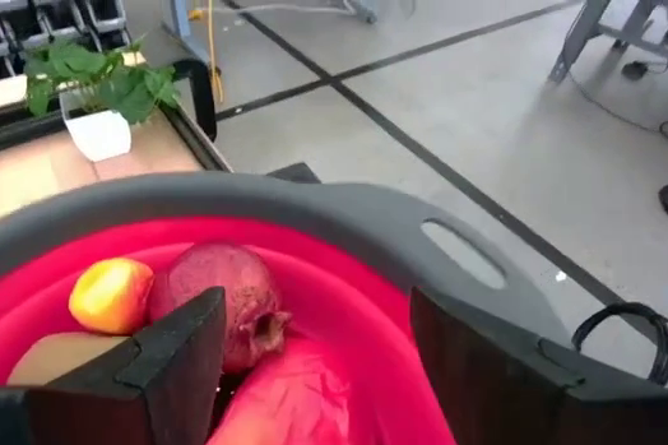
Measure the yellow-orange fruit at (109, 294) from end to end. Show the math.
Actual size ~ 2.7 cm
Endpoints: (100, 332), (119, 258)
Size in the image = sqrt((119 - 100)**2 + (332 - 258)**2) = 76 px
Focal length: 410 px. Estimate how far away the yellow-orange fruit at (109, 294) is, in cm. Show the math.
Distance = focal length * actual size / size in the image = 410 * 2.7 / 76 = 14.6 cm
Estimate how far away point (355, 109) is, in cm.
220.0
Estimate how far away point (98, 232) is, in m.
0.163
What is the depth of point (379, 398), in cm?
15.1
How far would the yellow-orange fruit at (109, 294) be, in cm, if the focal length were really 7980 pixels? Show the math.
Distance = focal length * actual size / size in the image = 7980 * 2.7 / 76 = 283.5 cm
